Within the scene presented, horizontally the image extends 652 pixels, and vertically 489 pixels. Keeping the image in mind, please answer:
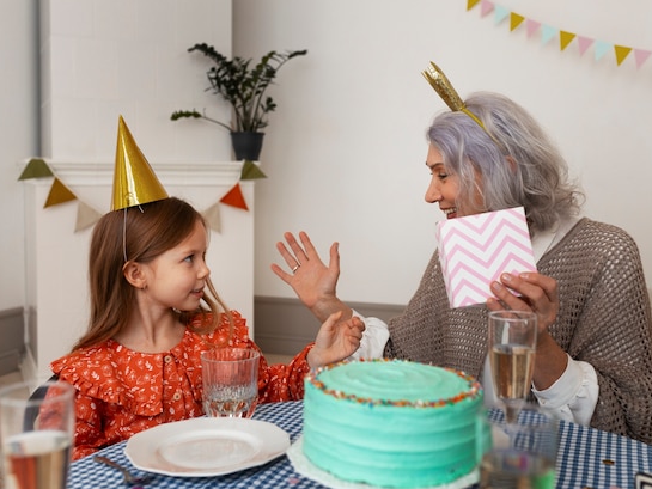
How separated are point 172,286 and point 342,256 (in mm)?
2610

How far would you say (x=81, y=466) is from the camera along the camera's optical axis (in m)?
1.12

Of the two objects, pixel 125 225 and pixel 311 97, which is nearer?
pixel 125 225

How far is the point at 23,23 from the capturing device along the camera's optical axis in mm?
3877

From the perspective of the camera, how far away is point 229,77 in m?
3.98

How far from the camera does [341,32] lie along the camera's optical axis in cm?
420

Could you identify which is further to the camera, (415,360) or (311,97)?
(311,97)

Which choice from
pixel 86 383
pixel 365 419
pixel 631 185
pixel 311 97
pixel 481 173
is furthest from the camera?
pixel 311 97

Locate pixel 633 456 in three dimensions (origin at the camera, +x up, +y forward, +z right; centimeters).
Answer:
(-33, 119, 47)

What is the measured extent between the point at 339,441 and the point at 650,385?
956 millimetres

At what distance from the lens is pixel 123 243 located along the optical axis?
181cm

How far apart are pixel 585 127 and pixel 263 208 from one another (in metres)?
1.80

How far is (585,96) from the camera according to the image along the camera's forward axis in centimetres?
371

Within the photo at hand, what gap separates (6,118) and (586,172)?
9.26 ft

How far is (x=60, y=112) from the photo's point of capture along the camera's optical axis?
359cm

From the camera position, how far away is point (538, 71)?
380cm

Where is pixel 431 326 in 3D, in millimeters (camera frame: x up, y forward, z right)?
(-217, 2040, 277)

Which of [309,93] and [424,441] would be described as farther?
[309,93]

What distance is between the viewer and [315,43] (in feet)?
14.0

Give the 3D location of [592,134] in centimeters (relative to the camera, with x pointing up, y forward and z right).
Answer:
(53, 370, 128)

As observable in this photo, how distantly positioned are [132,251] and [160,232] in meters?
0.08

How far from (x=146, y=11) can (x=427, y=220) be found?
5.79 ft

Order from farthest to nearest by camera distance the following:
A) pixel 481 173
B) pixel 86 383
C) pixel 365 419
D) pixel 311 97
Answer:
1. pixel 311 97
2. pixel 481 173
3. pixel 86 383
4. pixel 365 419
